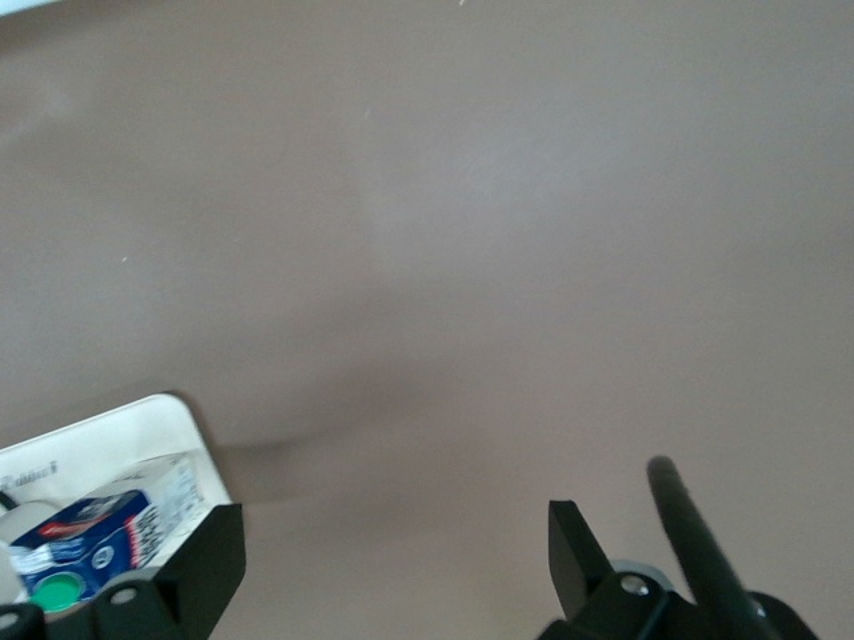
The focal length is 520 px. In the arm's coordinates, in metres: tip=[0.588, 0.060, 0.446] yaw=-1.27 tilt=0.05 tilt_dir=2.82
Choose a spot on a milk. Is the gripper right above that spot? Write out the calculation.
Milk: at (79, 542)
Where the gripper would land: (429, 312)
Error right in the picture ~ -0.295 m
Error up in the picture ~ -0.164 m
Picture right, in the arm's axes = (cos(yaw), sin(yaw)) = (cos(-1.27), sin(-1.27)) = (0.296, -0.955)
Picture up, in the arm's axes = (-sin(yaw), cos(yaw)) = (0.955, 0.296)
Move = error right * picture right + error up * picture up = -0.295 * (0.296, -0.955) + (-0.164) * (0.955, 0.296) = (-0.244, 0.233) m
Target = tip + move = (0.588, 0.060) + (-0.244, 0.233) = (0.344, 0.293) m
Distance to move = sqrt((-0.244)**2 + 0.233**2) = 0.337 m
Lined up (within 0.02 m)? 0.337 >= 0.02, so no
